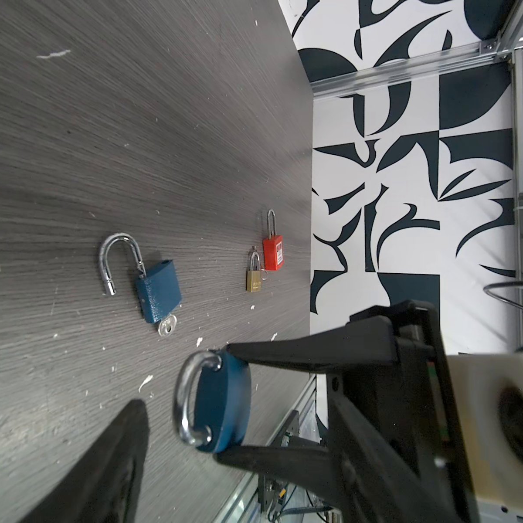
When handing tools across in bottom-to-top image order, which of the red padlock at pixel (273,244) or the blue metal padlock at pixel (223,393) passes over last?

The red padlock

In a depth map where nearer surfaces are rendered brighter, which of the red padlock at pixel (273,244) or the blue metal padlock at pixel (223,393) would appear brighter?

The blue metal padlock

With y growing downward, would a filter keeping objects whose y is smaller than the y of the red padlock at pixel (273,244) keep the blue metal padlock at pixel (223,393)?

No

